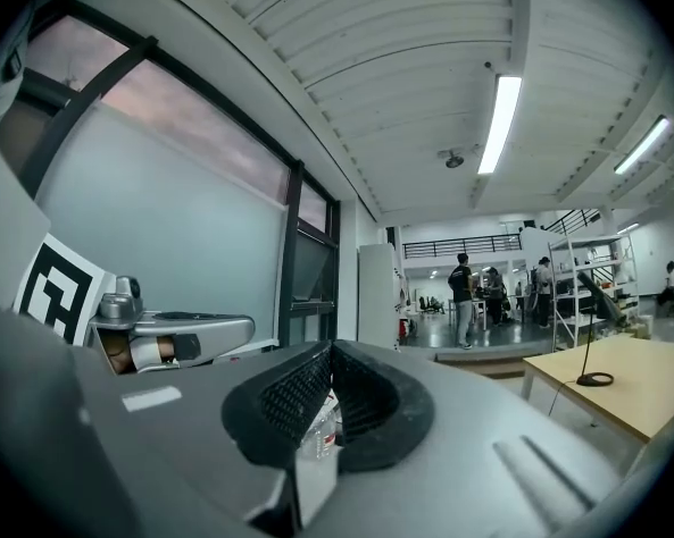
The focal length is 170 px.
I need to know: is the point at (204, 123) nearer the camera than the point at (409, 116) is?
Yes.
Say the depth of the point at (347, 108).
~1.16 meters.
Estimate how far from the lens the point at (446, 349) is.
~2.43 meters.
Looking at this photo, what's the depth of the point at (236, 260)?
~1.06 meters.
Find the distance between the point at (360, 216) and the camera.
~2.35 meters.
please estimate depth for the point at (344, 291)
~2.07 meters.
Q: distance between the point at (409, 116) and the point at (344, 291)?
~2.00 meters.
